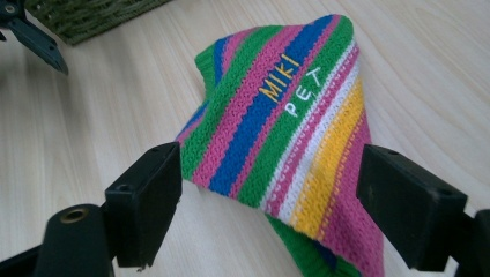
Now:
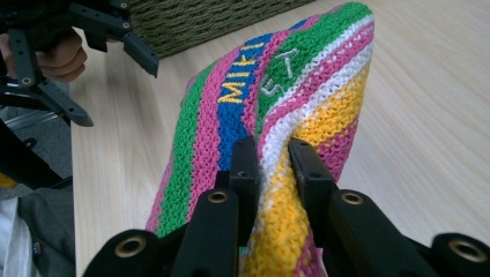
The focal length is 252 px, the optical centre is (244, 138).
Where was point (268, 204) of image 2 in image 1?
moved
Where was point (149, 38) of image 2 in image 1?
[64, 15]
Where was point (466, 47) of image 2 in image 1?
[452, 12]
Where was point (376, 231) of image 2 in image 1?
on the gripper
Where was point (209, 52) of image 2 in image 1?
[144, 28]
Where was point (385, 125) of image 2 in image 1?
hidden
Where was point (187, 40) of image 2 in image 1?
[116, 15]
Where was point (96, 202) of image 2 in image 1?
[12, 221]
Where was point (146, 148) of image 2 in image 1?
[69, 154]
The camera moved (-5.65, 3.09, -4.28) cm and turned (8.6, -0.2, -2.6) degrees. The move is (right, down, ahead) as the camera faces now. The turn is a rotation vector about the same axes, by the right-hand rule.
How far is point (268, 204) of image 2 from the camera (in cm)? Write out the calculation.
In image 1: it moved, so can't triangulate
Depth by eye ≈ 6.8 cm
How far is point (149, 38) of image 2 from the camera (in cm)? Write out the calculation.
In image 1: (64, 15)
Lens distortion: small
Corrected for the turn = (64, 15) rotated by (-8.6, 0.2, 2.6) degrees = (81, 52)
Disparity in x = 81 − 149 = -68 px
Pixels from centre = 81 − 244 = -163 px
Depth = (focal length × move right − pixels from centre × move ahead) ÷ disparity = (252 × (-5.65) − (-163) × (-4.28)) ÷ (-68) = (-1423.8 − 697.64) ÷ (-68) = -2121.44 ÷ (-68) = 31.2 cm
